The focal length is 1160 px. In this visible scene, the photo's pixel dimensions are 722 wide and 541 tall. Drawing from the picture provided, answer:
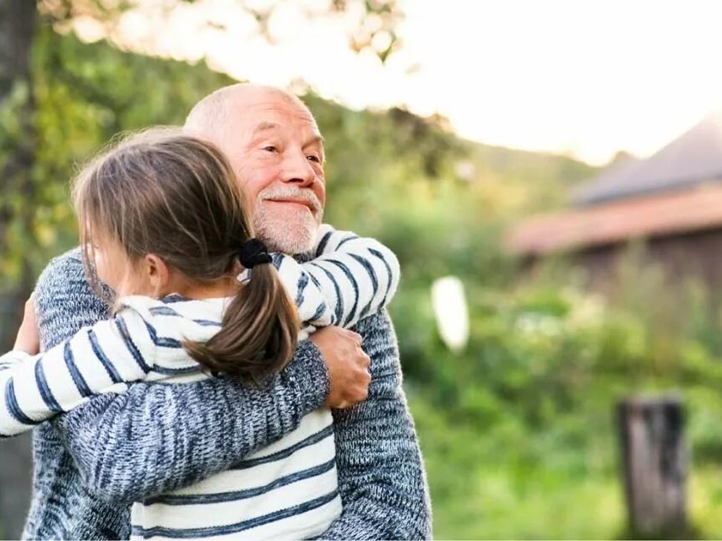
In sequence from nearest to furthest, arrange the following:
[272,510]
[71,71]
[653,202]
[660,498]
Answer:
[272,510] → [71,71] → [660,498] → [653,202]

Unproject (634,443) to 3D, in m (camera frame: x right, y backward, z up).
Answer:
(1.44, -6.13, -0.91)

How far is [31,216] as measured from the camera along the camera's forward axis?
3.75 metres

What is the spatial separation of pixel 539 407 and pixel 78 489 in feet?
25.1

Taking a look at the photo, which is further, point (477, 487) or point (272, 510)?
point (477, 487)

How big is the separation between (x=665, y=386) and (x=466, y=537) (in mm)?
3447

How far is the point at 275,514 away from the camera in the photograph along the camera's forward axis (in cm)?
160

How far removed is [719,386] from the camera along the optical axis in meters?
9.74

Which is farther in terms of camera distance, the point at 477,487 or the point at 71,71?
the point at 477,487

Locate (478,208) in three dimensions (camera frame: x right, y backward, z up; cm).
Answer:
(145, -1437, 76)

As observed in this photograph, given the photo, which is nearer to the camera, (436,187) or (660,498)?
(436,187)

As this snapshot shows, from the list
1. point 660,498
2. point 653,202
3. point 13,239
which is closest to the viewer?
point 13,239

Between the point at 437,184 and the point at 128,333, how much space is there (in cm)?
348

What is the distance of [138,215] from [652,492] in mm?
5125

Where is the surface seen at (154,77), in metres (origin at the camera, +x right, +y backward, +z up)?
(-0.74, -4.16, 0.70)

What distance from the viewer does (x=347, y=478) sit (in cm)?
176

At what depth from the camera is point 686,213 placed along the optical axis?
48.3 feet

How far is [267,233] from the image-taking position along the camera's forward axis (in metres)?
1.76

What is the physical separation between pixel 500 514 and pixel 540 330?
323 cm

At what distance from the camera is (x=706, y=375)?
32.2 feet

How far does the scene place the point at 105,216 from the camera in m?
1.58

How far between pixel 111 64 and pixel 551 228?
40.3 feet

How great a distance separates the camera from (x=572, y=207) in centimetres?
1948
